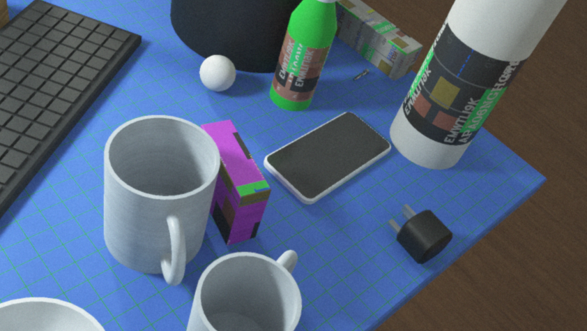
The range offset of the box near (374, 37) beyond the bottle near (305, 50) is 142 millimetres.
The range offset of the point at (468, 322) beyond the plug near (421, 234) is 1054 millimetres.
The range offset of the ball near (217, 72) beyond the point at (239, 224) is 124 millimetres.
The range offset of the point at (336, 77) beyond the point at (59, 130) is 184 millimetres.
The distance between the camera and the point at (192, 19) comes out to 647 millimetres.
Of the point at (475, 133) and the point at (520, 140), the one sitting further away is the point at (520, 140).
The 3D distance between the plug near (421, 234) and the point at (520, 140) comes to 1851 millimetres.
